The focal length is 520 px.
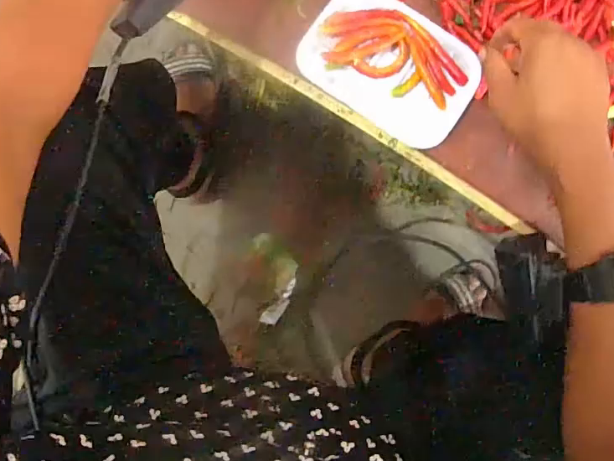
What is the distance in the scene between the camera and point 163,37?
693 millimetres

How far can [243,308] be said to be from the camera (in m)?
0.69

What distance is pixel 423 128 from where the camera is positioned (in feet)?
1.30

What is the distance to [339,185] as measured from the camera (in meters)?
0.68

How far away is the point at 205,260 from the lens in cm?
69.0

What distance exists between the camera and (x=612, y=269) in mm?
262

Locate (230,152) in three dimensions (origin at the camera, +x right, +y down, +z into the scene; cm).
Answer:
(-10.3, -10.5, 68.4)

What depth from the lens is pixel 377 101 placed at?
40.0 centimetres

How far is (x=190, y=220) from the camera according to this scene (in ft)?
2.26

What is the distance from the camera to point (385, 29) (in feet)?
1.25
